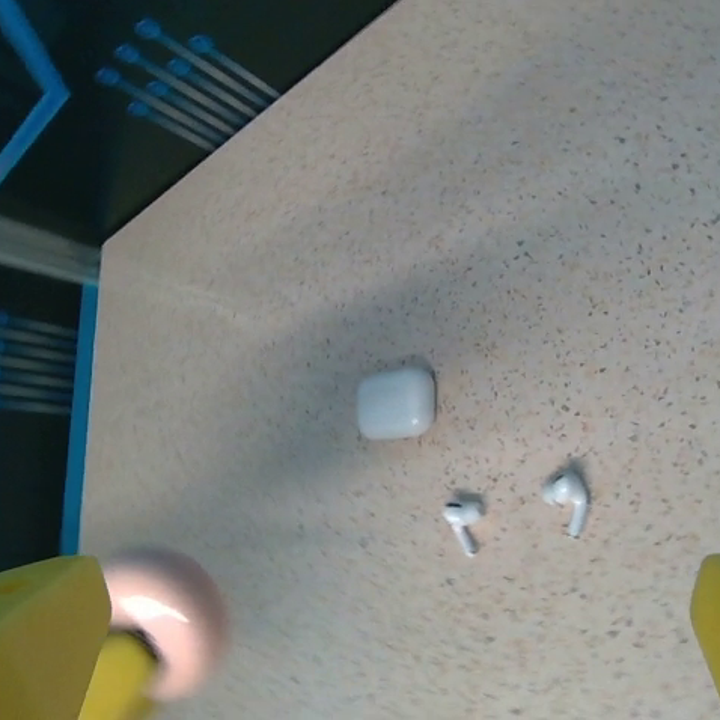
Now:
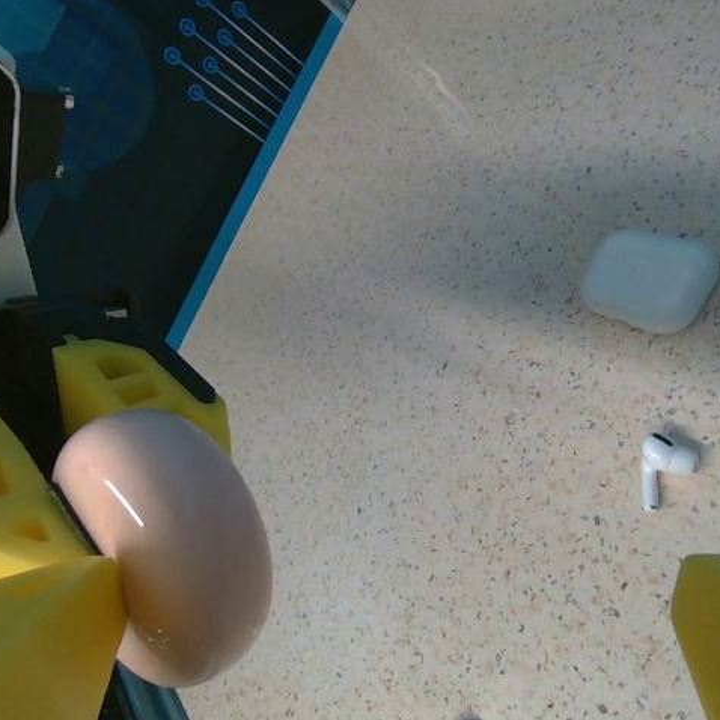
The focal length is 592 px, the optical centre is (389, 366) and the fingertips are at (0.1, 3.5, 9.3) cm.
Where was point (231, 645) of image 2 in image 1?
out of view
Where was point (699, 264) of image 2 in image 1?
[418, 382]
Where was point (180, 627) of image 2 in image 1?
out of view
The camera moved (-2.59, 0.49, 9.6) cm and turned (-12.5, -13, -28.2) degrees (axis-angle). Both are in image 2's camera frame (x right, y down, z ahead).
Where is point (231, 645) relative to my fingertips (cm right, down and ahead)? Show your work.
In image 1: out of view, so can't triangulate
Depth by eye ≈ 9.4 cm
Right of the camera = (x - centre x) * depth / focal length = (231 - 389) * 9.4 / 592 = -2.5 cm
Down from the camera = (y - centre y) * depth / focal length = (645 - 366) * 9.4 / 592 = 4.4 cm
Offset = (right, down, depth) - fingertips = (-2.5, 4.4, 9.4) - (0.1, 3.5, 9.3) = (-2.6, 0.9, 0.1) cm
Between the fingers? maybe
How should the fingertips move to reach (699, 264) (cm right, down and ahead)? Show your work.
In image 1: (418, 382)
Lens distortion: small
Corrected for the turn = (418, 382) rotated by (12.5, 13, 28.2) degrees = (574, 301)
Shift in x = 574 - 699 = -125 px
Pixels from centre = 574 - 389 = 185 px
Depth = (focal length * move right - pixels from centre * move ahead) / shift = (592 * (-2.59) - 185 * 9.6) / (-125) = (-1533.28 - 1776) / (-125) = -3309.28 / (-125) = 26.5 cm
Right of the camera = (x - centre x) * depth / focal length = (699 - 389) * 26.5 / 592 = 13.9 cm
Down from the camera = (y - centre y) * depth / focal length = (264 - 366) * 26.5 / 592 = -4.6 cm
Offset = (right, down, depth) - fingertips = (13.9, -4.6, 26.5) - (0.1, 3.5, 9.3) = (13.8, -8.1, 17.2) cm
Between the fingers? no
